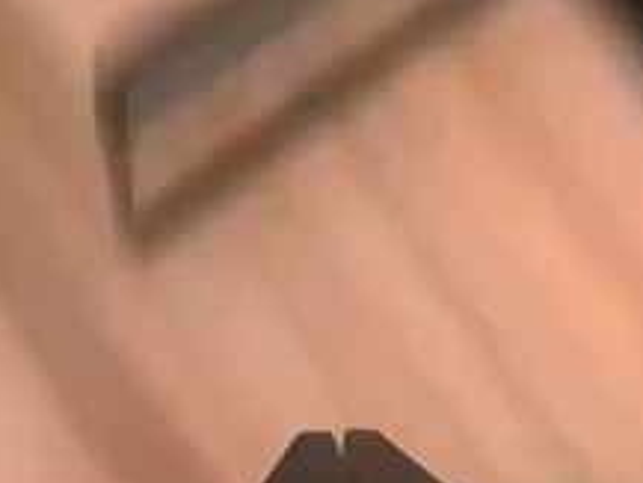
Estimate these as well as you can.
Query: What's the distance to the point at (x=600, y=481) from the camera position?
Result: 14.7in.
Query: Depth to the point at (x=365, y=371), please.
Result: 14.4in.
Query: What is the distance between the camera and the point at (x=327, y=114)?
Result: 15.1in.
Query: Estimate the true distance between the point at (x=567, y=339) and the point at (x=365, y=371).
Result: 3.2in.
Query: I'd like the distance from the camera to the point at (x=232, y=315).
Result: 14.3in.
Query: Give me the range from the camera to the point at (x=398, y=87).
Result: 15.4in.
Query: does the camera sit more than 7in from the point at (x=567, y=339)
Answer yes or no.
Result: Yes.
